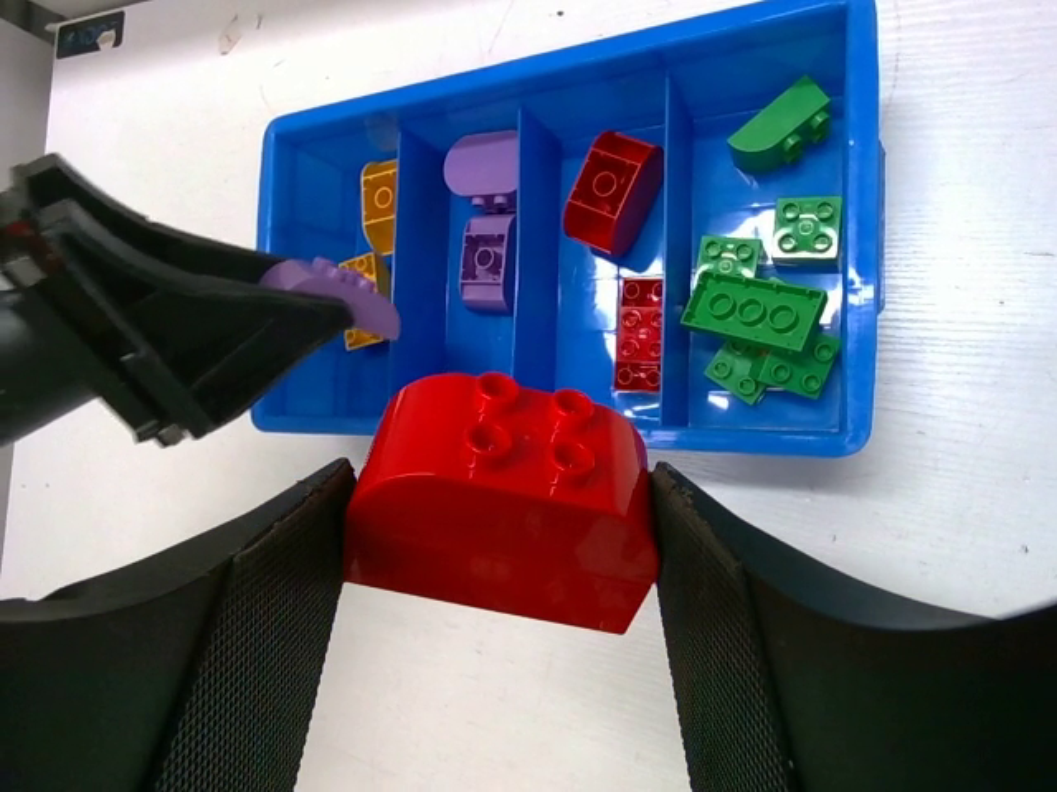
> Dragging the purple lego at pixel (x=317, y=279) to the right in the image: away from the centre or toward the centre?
toward the centre
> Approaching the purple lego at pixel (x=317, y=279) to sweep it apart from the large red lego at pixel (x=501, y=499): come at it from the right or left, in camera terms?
right
